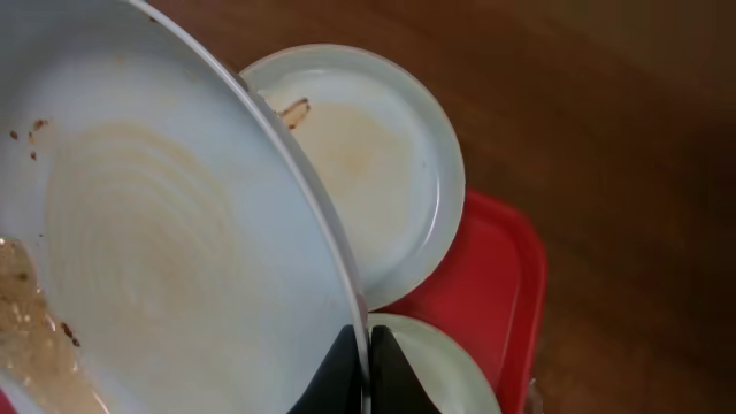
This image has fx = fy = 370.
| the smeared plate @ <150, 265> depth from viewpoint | 12.2 cm |
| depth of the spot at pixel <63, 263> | 14.0 cm |
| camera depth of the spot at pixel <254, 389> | 11.7 cm |
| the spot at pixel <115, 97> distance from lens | 11.1 cm |
